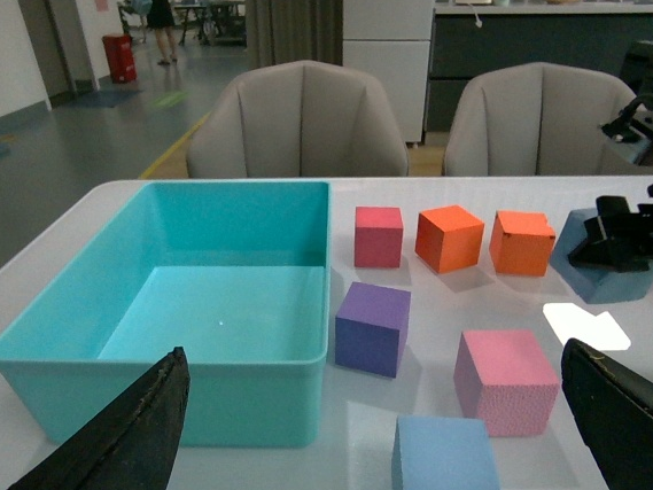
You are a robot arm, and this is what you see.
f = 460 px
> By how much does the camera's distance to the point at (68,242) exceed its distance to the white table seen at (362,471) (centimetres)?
31.8 centimetres
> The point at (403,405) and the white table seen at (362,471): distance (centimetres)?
7.5 centimetres
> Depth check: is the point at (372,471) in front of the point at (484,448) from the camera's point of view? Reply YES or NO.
NO
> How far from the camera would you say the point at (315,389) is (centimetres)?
32.4 centimetres
